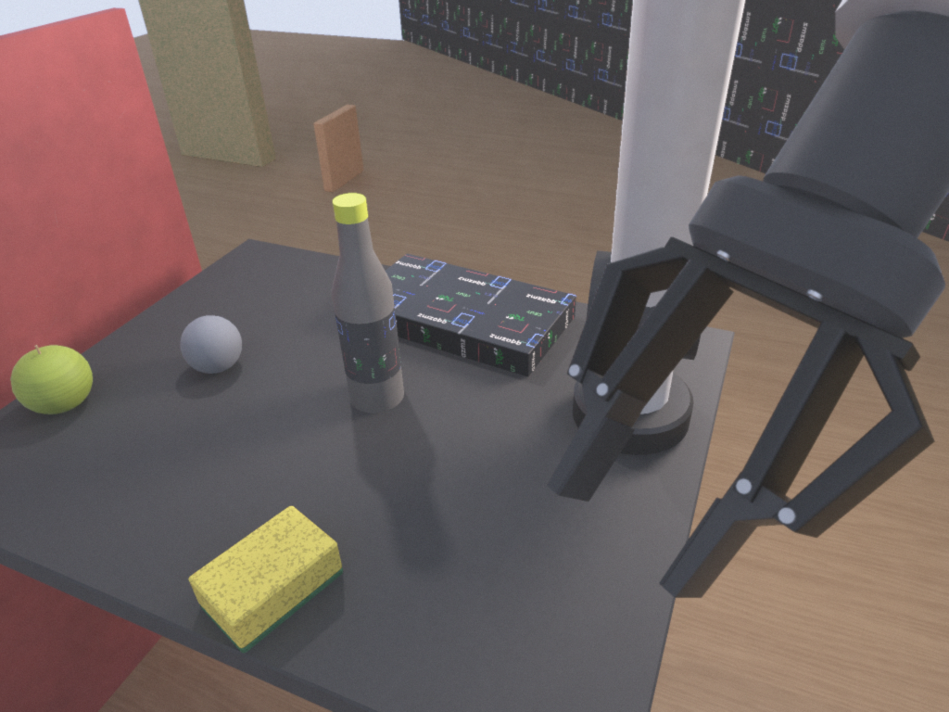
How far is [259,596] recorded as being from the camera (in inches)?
20.74

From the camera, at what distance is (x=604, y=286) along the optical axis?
0.891ft

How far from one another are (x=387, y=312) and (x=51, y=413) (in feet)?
1.255

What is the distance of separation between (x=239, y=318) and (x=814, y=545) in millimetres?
1210

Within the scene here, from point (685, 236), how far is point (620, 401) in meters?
0.338

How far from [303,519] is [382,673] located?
141 mm

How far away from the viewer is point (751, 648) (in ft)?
4.120

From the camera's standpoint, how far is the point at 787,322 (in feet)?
6.840

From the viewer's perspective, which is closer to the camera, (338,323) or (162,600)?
(162,600)

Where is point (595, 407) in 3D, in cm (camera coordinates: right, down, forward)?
(4.5, 1.9, 26.3)

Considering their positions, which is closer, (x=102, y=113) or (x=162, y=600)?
(x=162, y=600)

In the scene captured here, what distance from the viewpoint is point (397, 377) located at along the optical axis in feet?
2.445

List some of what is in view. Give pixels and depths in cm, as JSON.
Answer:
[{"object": "bottle", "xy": [365, 312], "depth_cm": 67.8}, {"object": "box", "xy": [477, 313], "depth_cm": 84.3}]

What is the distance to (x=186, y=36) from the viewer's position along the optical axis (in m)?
2.972

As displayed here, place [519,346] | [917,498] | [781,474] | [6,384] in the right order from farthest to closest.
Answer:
[917,498] > [6,384] > [519,346] > [781,474]

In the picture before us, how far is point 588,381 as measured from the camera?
26.7 centimetres

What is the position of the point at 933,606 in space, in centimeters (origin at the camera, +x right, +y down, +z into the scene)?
(86.1, 47.0, 131.3)

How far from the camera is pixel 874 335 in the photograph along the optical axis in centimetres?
21.3
